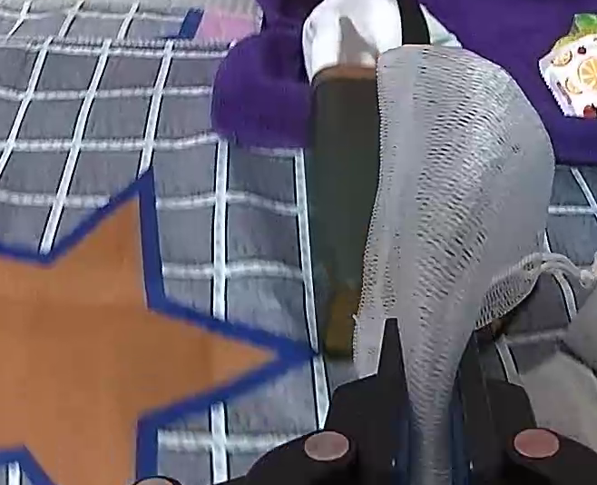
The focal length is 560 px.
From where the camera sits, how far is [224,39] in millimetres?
351

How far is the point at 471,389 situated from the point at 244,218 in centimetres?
19.1

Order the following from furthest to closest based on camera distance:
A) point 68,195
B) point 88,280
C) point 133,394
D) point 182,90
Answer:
point 182,90 → point 68,195 → point 88,280 → point 133,394

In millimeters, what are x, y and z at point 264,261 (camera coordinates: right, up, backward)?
(-16, -9, -256)

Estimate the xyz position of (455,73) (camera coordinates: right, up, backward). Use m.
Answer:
(0.032, 0.035, -0.110)

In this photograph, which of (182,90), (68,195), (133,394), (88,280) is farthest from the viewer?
(182,90)

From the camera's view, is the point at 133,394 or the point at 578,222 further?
the point at 578,222

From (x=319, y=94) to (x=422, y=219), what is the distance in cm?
15.1

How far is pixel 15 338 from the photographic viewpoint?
223mm

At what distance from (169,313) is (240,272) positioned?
0.124ft

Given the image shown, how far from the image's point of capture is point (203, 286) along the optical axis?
248 millimetres

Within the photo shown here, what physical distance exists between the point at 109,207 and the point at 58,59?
12.7 centimetres

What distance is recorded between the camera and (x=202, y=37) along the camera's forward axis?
349 mm

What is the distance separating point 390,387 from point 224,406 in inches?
5.54

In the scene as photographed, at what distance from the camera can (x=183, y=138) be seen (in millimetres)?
297

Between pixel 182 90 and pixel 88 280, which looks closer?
pixel 88 280

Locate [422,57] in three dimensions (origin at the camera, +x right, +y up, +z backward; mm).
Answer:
(26, 40, -114)

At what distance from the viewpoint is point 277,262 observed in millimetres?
257

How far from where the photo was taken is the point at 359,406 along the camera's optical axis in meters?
0.088

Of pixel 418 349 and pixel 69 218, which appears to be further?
pixel 69 218

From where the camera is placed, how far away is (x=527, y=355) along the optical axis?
0.239 m

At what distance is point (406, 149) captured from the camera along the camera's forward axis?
0.370 feet

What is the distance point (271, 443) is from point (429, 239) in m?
0.138
